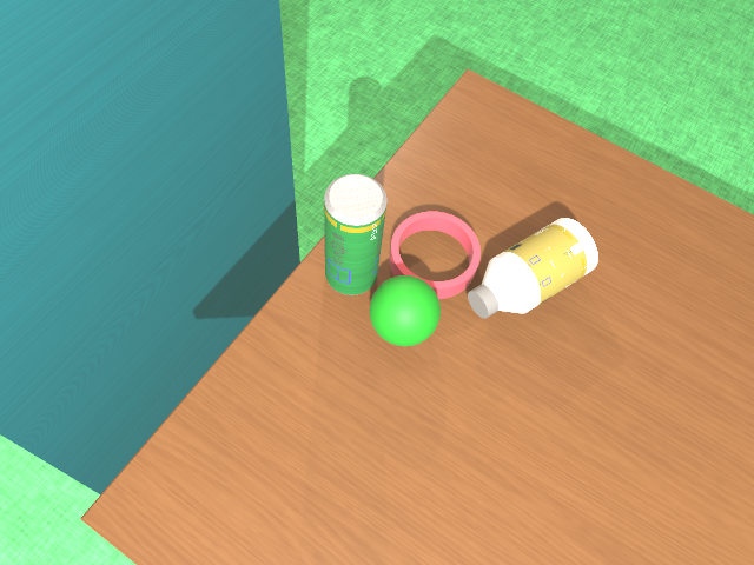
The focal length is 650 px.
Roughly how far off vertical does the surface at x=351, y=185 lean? Approximately 90 degrees.
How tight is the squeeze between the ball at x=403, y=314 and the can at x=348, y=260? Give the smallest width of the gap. Approximately 1.6 centimetres.
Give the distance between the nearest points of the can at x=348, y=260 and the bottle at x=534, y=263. Approximately 9.1 centimetres.
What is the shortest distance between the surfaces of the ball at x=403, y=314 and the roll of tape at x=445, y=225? Approximately 0.5 centimetres.
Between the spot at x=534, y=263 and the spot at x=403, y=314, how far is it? Approximately 13.7 centimetres.
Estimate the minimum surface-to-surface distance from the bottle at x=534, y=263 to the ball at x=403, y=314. Approximately 3.3 centimetres.
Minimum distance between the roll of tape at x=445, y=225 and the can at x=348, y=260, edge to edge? Approximately 1.5 centimetres.
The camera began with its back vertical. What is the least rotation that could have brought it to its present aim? Approximately 61 degrees.
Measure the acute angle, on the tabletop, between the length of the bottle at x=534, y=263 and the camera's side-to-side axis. Approximately 34 degrees.
